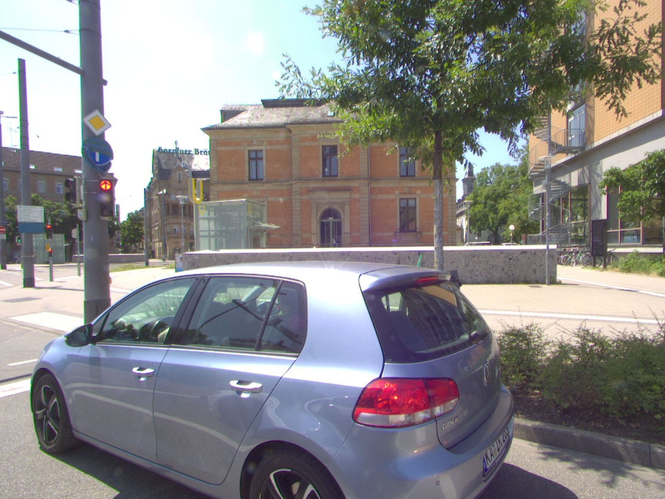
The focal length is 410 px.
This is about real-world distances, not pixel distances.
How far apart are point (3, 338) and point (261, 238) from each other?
18743 millimetres

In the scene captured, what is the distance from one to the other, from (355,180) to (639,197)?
18976mm

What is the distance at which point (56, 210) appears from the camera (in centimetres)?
7311

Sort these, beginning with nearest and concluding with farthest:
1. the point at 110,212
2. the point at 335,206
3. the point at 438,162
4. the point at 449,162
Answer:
the point at 438,162 → the point at 449,162 → the point at 110,212 → the point at 335,206

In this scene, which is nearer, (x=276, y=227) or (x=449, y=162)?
(x=449, y=162)

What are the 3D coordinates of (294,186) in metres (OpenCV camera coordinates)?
(-3.01, -4.80, 33.17)

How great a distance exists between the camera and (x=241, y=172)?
1358 inches

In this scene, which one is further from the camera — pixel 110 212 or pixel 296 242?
pixel 296 242

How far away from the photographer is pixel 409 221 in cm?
3322

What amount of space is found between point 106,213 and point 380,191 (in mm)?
25635

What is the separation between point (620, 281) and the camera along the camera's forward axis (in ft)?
50.3

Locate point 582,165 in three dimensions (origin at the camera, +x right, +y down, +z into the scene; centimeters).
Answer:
(1770, -575, 2831)

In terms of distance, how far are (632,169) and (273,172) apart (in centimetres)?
2454

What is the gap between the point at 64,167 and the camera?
81702 mm

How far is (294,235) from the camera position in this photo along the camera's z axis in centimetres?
3313

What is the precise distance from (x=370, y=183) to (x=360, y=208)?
7.36 ft

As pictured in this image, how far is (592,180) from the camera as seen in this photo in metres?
27.0

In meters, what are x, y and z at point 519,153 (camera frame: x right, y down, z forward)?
(2.26, -1.11, 4.89)

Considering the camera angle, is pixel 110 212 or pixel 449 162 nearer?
pixel 449 162

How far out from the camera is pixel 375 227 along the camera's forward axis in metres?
33.2

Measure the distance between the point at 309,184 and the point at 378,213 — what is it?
5933mm

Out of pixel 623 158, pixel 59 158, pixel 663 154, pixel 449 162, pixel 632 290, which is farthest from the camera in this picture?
pixel 59 158

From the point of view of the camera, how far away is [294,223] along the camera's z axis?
109 feet
